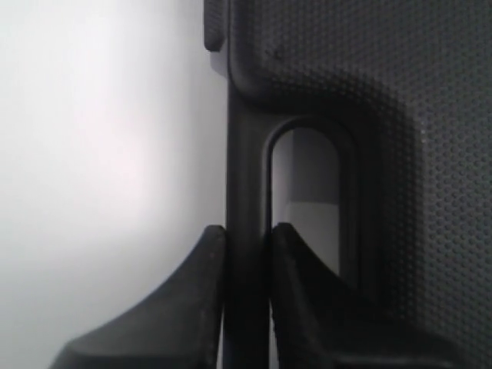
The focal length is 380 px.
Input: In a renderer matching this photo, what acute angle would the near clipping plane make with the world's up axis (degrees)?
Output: 87
